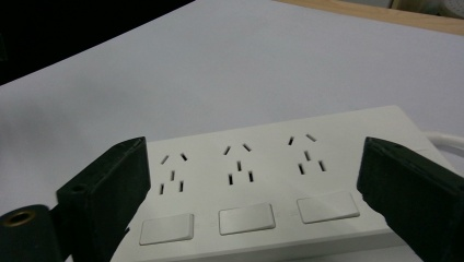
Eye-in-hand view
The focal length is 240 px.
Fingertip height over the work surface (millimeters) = 64
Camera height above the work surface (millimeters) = 151
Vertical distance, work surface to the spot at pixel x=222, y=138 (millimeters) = 24
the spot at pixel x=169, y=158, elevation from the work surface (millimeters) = 24
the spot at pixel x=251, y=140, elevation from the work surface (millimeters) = 25
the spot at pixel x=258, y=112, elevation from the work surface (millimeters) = 0
